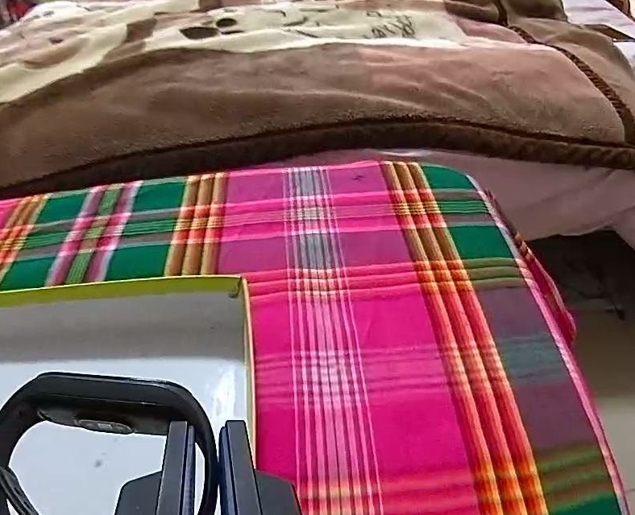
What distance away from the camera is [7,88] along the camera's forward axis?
70.6cm

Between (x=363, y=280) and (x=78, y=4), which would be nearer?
(x=363, y=280)

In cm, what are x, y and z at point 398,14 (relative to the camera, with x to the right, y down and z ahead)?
(20.1, -52.9, 98.9)

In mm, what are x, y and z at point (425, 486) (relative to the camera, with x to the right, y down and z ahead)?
(46, 86, 176)

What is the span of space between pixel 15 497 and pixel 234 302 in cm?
13.8

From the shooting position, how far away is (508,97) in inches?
26.13

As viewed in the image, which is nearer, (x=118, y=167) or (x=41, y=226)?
(x=41, y=226)

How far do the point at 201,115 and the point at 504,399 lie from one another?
1.794ft

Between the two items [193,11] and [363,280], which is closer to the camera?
[363,280]

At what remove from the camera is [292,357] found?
0.226 metres

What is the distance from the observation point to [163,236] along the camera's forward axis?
300 mm

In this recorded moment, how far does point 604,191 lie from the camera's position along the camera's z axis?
0.677 meters

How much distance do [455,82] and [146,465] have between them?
0.672m

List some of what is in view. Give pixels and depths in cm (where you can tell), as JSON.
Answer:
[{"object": "box", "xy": [16, 302], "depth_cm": 21.5}, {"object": "black smart band", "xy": [76, 457]}]

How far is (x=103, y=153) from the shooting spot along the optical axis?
0.606 m

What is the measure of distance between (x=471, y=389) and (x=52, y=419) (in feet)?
0.567

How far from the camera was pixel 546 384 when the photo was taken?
21.4 centimetres

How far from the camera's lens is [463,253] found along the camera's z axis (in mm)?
288
